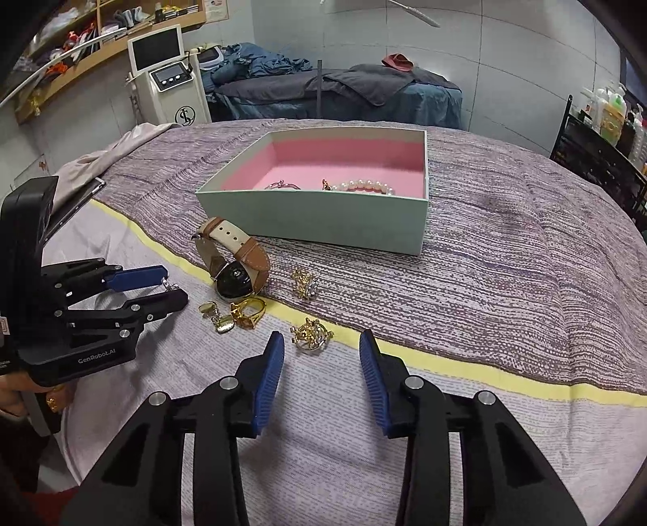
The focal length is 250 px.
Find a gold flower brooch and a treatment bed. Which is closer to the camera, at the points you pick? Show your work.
Gold flower brooch: pixel (311, 334), depth ≈ 14.1 cm
Treatment bed: pixel (343, 89), depth ≈ 68.9 cm
Depths: 14.1 < 68.9
Closer: gold flower brooch
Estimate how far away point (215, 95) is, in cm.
138.8
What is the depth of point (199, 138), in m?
0.453
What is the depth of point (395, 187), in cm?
23.9
